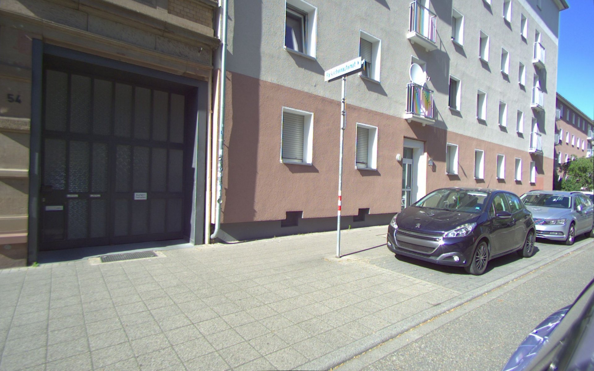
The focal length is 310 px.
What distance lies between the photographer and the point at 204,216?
6.77 metres

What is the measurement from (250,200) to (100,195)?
3093 millimetres

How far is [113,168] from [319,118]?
204 inches

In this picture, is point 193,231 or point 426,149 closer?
point 193,231

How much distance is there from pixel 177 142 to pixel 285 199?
2931 mm

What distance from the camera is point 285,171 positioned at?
26.0ft

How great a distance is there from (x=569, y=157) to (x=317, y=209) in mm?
47414

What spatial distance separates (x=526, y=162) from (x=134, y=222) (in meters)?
22.1

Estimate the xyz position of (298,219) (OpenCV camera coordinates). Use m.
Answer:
(0.15, 0.99, 8.52)

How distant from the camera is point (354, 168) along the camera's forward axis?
956 centimetres

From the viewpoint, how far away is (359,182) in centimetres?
970

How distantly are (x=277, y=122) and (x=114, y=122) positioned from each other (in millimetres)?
3600

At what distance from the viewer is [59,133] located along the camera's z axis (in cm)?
579

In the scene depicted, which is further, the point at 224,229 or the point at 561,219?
the point at 561,219

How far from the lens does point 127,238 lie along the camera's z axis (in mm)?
6527

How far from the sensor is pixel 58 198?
582 centimetres

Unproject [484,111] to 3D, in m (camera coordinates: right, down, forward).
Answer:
(9.72, -3.46, 15.62)

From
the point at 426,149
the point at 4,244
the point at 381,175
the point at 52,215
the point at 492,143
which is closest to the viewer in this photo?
the point at 4,244

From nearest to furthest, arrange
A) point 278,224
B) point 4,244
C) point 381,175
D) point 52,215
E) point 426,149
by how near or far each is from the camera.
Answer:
point 4,244 < point 52,215 < point 278,224 < point 381,175 < point 426,149

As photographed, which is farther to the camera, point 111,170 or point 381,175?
point 381,175

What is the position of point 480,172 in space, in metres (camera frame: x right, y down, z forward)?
(9.59, -0.44, 15.68)

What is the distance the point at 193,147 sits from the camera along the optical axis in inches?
274

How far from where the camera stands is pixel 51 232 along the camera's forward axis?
5776mm
